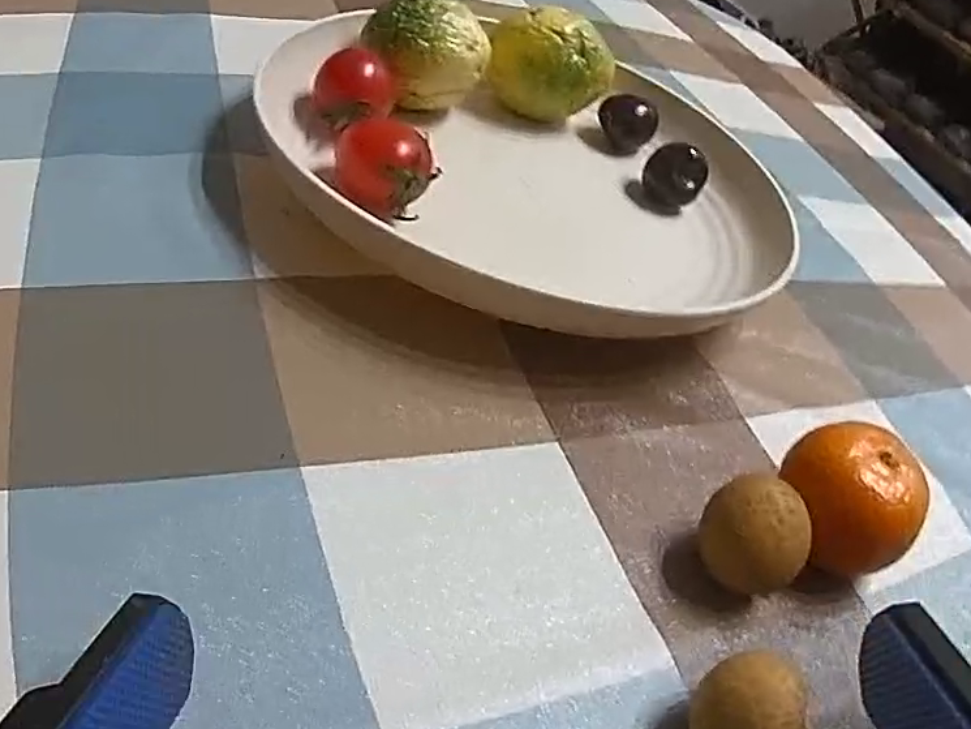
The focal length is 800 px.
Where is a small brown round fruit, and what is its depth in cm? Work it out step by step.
Pixel: (751, 532)
Edge pixels: (754, 474), (754, 594)
Span in pixels = 594 − 474 = 120 px
Physical span ≈ 2.8 cm
Depth = focal length × physical span / span in pixels = 800 × 2.8 / 120 = 18.7 cm
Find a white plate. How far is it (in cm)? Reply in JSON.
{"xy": [533, 232], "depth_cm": 26.6}
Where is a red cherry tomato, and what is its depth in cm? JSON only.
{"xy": [382, 155], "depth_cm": 23.0}
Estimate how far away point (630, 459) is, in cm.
20.8
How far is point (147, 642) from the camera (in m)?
0.096
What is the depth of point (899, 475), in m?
0.187
